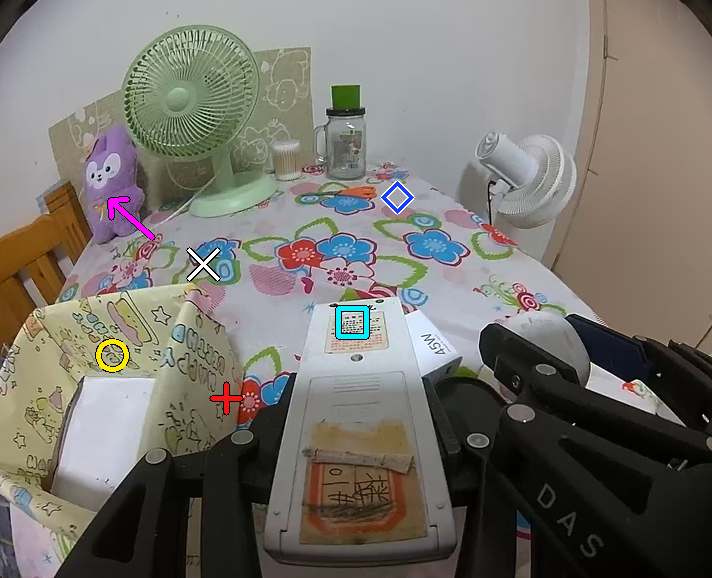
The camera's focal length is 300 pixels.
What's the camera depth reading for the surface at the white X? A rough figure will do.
~0.34 metres
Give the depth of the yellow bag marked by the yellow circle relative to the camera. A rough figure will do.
~0.18 metres
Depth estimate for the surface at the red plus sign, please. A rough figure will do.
~0.17 metres
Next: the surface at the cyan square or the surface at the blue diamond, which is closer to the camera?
the surface at the cyan square
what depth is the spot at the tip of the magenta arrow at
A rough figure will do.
~0.39 metres
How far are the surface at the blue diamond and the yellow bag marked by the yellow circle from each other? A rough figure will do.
~0.45 metres
